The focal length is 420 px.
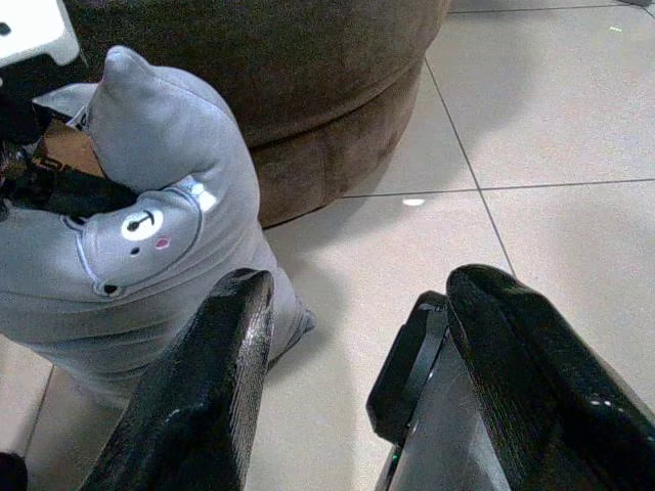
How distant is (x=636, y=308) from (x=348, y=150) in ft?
1.367

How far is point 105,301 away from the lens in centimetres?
27.2

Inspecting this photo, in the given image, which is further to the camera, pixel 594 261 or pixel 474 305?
pixel 594 261

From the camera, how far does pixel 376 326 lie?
0.518 m

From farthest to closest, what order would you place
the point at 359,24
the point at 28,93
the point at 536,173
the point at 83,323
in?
the point at 536,173 → the point at 359,24 → the point at 83,323 → the point at 28,93

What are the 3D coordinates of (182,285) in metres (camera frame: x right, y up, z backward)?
(-0.104, -0.031, -0.299)

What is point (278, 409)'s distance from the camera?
461 millimetres

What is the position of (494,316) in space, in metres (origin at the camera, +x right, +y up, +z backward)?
(0.031, -0.014, -0.075)

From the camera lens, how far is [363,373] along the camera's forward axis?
0.484 meters

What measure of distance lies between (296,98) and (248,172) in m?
0.127

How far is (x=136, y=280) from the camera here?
271 mm

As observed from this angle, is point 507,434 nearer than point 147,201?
Yes

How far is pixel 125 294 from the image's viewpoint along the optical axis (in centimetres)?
27.3

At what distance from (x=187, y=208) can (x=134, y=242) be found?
0.039 metres

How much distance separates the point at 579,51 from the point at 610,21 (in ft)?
0.536

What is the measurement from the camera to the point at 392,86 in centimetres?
48.6

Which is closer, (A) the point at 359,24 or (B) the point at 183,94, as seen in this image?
(B) the point at 183,94

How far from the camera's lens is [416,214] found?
2.057ft

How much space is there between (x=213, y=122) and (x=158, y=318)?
0.494 ft

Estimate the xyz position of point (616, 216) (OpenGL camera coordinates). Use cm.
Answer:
(43.7, 4.0, -61.3)

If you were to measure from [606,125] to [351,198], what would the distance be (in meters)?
0.495

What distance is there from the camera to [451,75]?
0.830m

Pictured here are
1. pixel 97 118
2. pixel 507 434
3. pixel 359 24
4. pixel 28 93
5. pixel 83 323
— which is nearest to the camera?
pixel 507 434
